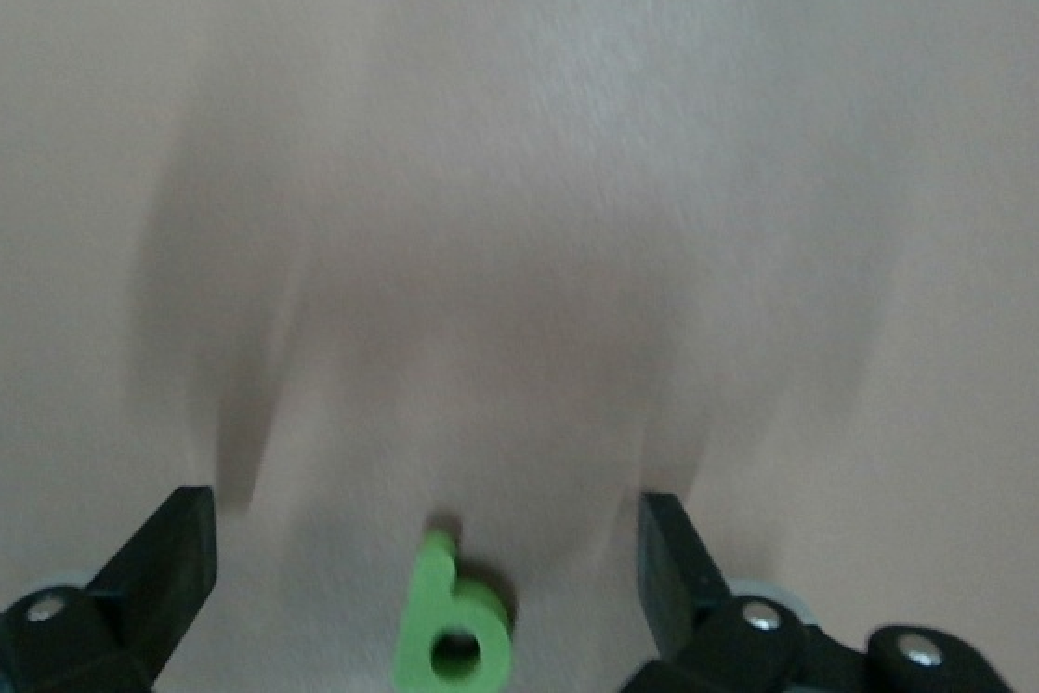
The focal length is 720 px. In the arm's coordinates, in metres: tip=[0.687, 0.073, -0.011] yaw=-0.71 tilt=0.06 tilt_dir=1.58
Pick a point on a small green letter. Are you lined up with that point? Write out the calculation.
Small green letter: at (456, 638)
Spot straight below the gripper: (429, 527)
Gap right in the image ≈ 0.006 m
Gap up in the image ≈ -0.021 m
Image right, in the arm's axes = (cos(yaw), sin(yaw)) = (cos(-0.71), sin(-0.71)) = (0.758, -0.652)
Image up, in the arm's axes = (-sin(yaw), cos(yaw)) = (0.652, 0.758)
Move = gap right · image right + gap up · image up = 0.006 · (0.758, -0.652) + (-0.021) · (0.652, 0.758) = (-0.009, -0.020) m
Goal = tip + move = (0.687, 0.073) + (-0.009, -0.020) = (0.678, 0.053) m
Length of the move = √((-0.009)² + (-0.020)²) = 0.022 m
Lined up (within 0.02 m)? 0.022 ≥ 0.02, so no
